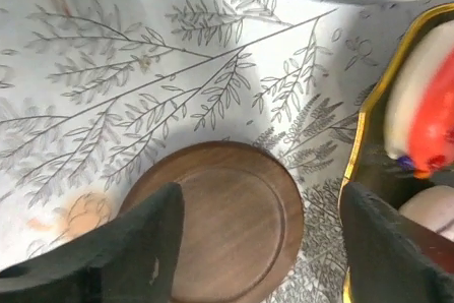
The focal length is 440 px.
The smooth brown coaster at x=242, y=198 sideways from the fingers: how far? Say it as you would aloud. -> one centimetre to the left
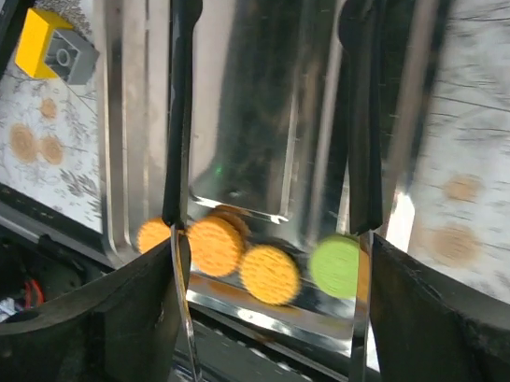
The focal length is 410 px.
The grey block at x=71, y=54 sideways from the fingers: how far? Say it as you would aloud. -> sixteen centimetres to the left
